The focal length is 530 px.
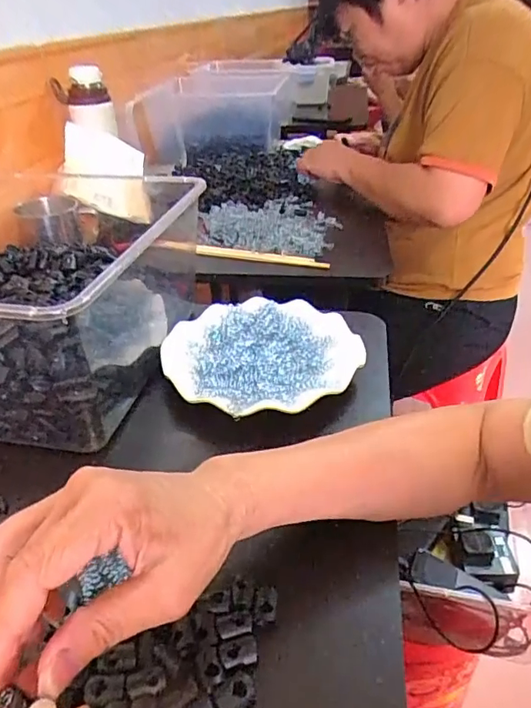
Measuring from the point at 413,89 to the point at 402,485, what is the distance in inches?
27.57

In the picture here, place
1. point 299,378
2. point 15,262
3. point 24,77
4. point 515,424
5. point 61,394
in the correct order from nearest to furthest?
point 515,424
point 61,394
point 299,378
point 15,262
point 24,77

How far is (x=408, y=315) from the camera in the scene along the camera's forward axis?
0.911 m

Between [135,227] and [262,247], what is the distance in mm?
200

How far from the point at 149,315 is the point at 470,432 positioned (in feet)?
1.082

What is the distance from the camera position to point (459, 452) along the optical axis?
0.362 metres

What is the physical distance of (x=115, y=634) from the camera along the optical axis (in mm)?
220

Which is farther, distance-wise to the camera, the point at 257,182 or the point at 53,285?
the point at 257,182

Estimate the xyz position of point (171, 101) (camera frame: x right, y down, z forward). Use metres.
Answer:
(-0.183, -0.488, 1.027)

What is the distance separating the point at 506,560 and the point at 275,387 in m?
0.498

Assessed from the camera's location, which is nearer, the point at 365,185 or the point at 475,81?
the point at 475,81

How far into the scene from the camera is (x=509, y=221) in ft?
2.887

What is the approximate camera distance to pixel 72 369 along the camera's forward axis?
40.3cm

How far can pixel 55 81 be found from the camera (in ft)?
2.634

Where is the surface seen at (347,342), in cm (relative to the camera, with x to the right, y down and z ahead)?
(7.9, -1.1, 51.2)

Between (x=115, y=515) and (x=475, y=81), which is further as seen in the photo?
(x=475, y=81)

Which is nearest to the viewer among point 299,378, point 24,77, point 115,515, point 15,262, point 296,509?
point 115,515

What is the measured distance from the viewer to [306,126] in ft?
5.368

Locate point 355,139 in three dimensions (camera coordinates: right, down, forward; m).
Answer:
(0.171, -0.408, 1.010)

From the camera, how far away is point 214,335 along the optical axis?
53.7 centimetres

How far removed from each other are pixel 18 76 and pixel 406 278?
661 mm

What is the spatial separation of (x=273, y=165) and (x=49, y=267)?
62.1 cm

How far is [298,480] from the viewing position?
1.013ft
